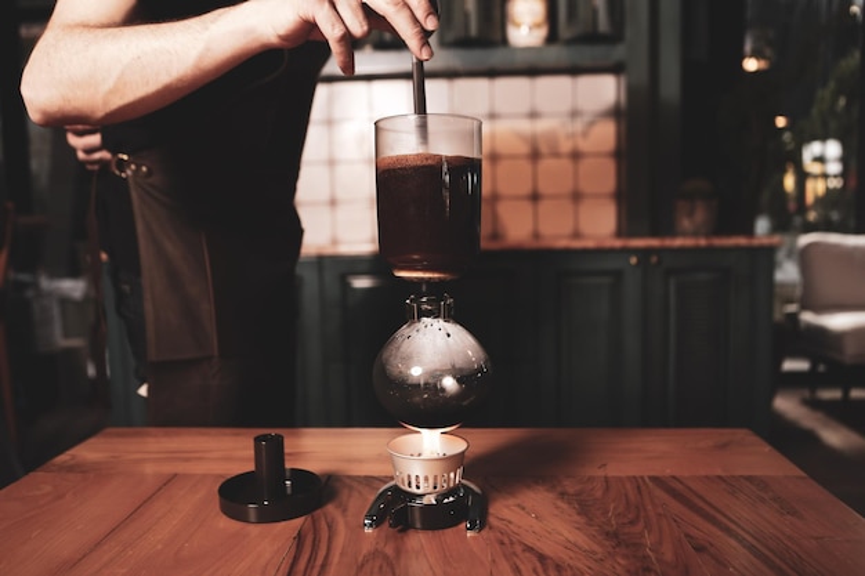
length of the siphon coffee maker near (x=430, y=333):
35.9 cm.
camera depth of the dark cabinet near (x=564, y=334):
249.6 cm.
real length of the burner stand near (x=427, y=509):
10.3 cm.
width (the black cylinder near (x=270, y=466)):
2.5 cm.
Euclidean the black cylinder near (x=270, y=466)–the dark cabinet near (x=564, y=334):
160.1 cm.
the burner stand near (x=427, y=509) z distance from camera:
91.4 cm.
